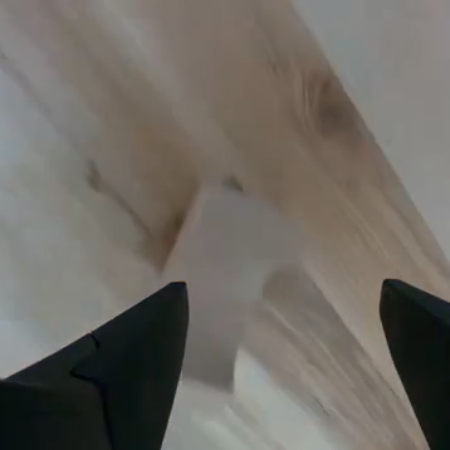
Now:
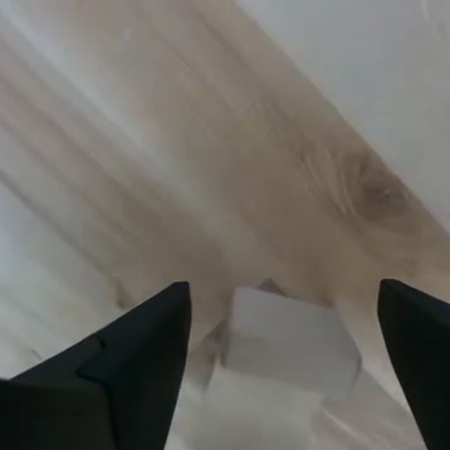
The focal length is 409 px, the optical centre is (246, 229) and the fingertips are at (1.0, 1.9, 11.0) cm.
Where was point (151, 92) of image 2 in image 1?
out of view
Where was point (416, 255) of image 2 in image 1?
[357, 172]
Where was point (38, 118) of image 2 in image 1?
out of view
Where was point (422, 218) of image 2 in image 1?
[366, 139]
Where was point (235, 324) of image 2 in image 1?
[194, 226]
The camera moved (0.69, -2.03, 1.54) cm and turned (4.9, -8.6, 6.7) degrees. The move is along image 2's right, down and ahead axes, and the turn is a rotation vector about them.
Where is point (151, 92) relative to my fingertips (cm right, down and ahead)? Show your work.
Same point in image 1: out of view, so can't triangulate
Depth ~ 10.8 cm
Right of the camera = (x - centre x) * depth / focal length = (151 - 246) * 10.8 / 409 = -2.5 cm
Down from the camera = (y - centre y) * depth / focal length = (92 - 229) * 10.8 / 409 = -3.6 cm
Offset = (right, down, depth) - fingertips = (-2.5, -3.6, 10.8) - (1.0, 1.9, 11.0) = (-3.5, -5.5, -0.2) cm
Would the fingertips close on that exact spot? no
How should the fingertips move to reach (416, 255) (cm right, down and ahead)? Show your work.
Same point in image 1: (357, 172)
Lens distortion: small
With the camera's turn undone = (357, 172) rotated by (-4.9, 8.6, -6.7) degrees = (419, 188)
Shift in y = 188 - 255 = -67 px
Pixels from centre = 188 - 229 = -41 px
Depth = (focal length * move down - pixels from centre * move ahead) / shift = (409 * (-2.03) - (-41) * 1.54) / (-67) = (-830.27 - (-63.14)) / (-67) = -767.13 / (-67) = 11.4 cm
Right of the camera = (x - centre x) * depth / focal length = (416 - 246) * 11.4 / 409 = 4.7 cm
Down from the camera = (y - centre y) * depth / focal length = (255 - 229) * 11.4 / 409 = 0.7 cm
Offset = (right, down, depth) - fingertips = (4.7, 0.7, 11.4) - (1.0, 1.9, 11.0) = (3.7, -1.2, 0.4) cm
Would the fingertips close on that exact spot? maybe
